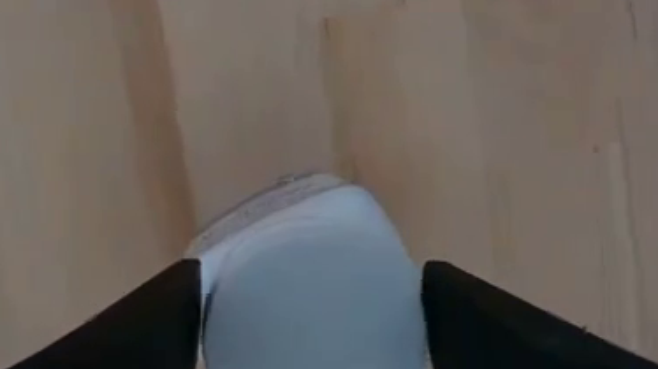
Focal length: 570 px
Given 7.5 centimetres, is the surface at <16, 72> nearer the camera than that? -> No.
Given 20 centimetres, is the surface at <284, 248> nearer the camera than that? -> Yes.
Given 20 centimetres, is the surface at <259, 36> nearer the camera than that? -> Yes.
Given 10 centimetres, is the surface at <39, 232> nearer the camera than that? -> No.
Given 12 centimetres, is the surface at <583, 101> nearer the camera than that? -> No.
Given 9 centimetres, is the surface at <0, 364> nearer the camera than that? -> No.
